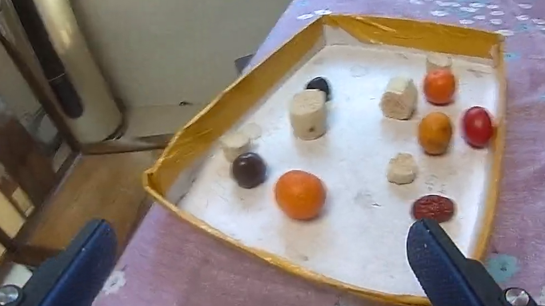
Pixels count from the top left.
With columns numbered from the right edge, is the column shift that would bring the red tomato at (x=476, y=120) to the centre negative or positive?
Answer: positive
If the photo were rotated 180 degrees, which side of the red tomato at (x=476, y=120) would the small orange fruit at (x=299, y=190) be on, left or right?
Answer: right
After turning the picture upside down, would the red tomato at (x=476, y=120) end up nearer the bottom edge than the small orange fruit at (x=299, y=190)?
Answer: yes
